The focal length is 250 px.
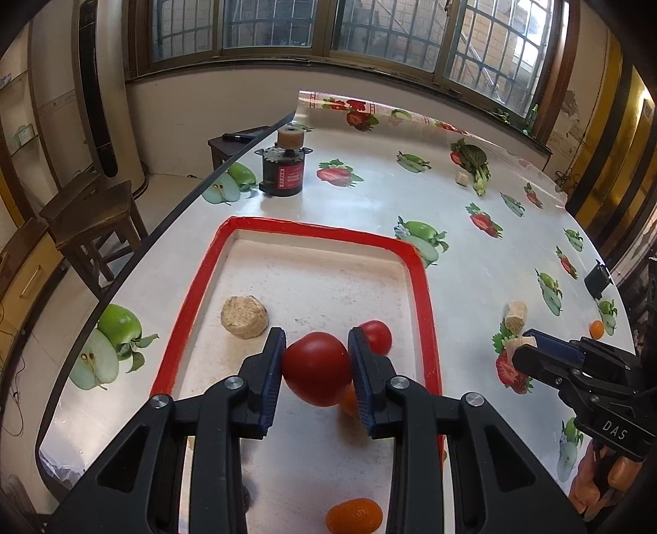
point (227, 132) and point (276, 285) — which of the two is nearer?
point (276, 285)

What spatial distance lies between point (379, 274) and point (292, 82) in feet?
4.262

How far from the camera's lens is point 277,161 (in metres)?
0.298

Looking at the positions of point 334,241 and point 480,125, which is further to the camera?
point 480,125

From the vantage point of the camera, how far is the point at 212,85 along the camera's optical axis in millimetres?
1120

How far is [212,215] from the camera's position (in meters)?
0.284

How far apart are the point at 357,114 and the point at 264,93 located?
0.967 m

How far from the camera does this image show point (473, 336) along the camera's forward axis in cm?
22.6

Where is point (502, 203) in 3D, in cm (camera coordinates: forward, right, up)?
(43.4, 41.3, 14.7)

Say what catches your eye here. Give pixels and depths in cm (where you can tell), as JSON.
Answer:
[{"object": "small orange fruit", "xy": [596, 329]}, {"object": "smaller tomato", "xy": [376, 337], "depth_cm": 18.8}, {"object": "red-rimmed tray", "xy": [422, 288], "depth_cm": 22.9}]

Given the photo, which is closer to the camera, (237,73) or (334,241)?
(334,241)

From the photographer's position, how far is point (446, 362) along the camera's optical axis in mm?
206

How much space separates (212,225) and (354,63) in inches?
50.37

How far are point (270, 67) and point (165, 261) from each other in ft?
4.376

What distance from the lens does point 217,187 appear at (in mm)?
305

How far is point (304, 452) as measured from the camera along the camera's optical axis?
0.488 ft

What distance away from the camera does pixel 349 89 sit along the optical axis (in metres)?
1.053

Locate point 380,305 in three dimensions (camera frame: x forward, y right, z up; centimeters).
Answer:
(23.8, 6.3, -3.5)
